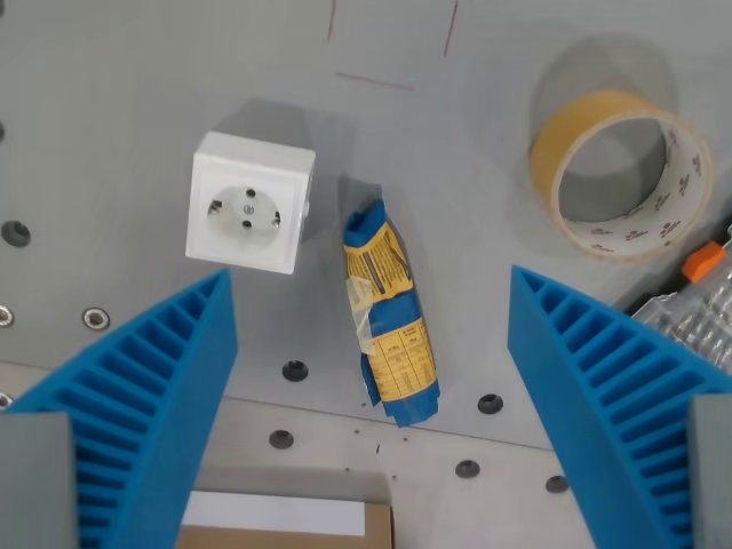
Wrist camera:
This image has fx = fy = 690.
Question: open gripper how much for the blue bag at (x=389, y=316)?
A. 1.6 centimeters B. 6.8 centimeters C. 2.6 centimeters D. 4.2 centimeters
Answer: D. 4.2 centimeters

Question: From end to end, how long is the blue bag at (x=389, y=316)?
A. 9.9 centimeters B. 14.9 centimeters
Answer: B. 14.9 centimeters

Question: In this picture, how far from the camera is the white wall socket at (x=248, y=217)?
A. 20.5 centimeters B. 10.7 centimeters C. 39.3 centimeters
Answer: C. 39.3 centimeters

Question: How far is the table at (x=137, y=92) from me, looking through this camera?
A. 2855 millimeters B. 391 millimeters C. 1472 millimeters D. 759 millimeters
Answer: B. 391 millimeters

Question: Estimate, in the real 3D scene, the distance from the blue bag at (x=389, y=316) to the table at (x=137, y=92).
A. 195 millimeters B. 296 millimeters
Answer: A. 195 millimeters

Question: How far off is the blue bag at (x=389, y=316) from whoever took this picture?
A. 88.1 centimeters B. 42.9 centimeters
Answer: B. 42.9 centimeters

